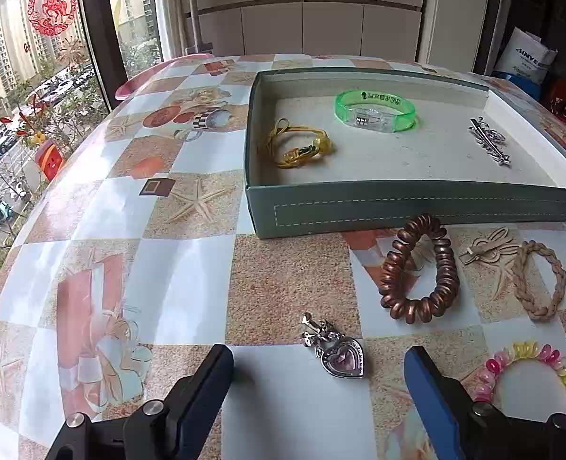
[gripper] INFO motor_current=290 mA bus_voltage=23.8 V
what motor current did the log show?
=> The log shows a motor current of 290 mA.
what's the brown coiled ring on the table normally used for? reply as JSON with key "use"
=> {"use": "tying back hair"}
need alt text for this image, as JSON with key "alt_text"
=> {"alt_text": "Black gripper fingers on either side of a small silver heart pendant on a checkered tabletop, with a tray and hair accessories nearby."}
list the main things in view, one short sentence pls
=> There's a patterned tabletop with a grey-green tray, a green band, a yellow band, a coil hair tie, a braided loop, a beaded loop, a heart pendant, some silvery clip-like pieces and two black gripper fingers.
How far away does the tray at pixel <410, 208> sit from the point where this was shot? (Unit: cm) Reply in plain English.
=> The tray at pixel <410, 208> sits about 14.9cm away.
